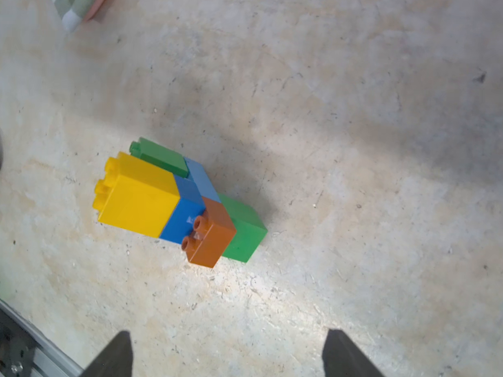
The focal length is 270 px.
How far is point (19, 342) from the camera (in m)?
0.37
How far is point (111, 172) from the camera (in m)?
0.16
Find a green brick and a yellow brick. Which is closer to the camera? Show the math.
Green brick: at (249, 226), depth: about 20.2 cm
Yellow brick: at (138, 197), depth: about 15.8 cm
Compare the depths: 15.8 < 20.2
Answer: yellow brick
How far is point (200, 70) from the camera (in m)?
0.25
